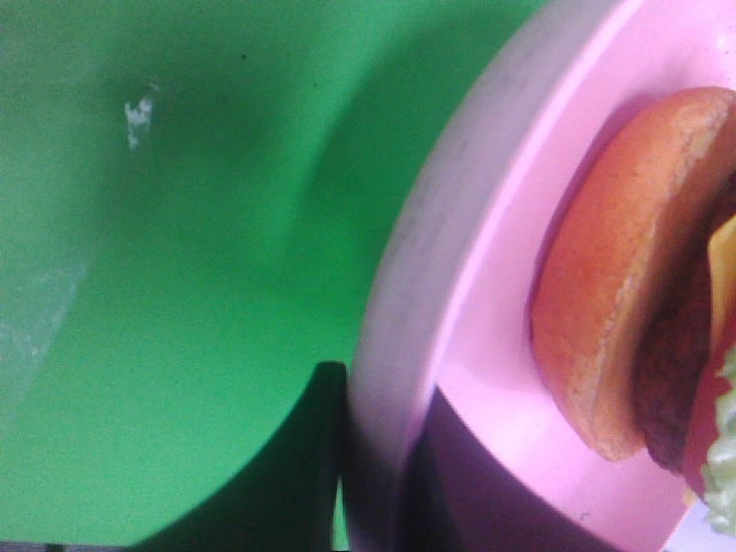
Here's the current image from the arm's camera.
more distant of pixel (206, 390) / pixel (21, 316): pixel (206, 390)
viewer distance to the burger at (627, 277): 13.2 centimetres
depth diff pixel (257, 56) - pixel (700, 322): 2.1 centimetres
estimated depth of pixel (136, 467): 17.2 centimetres
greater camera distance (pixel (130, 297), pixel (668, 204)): pixel (130, 297)
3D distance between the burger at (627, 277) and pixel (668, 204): 1.9 centimetres
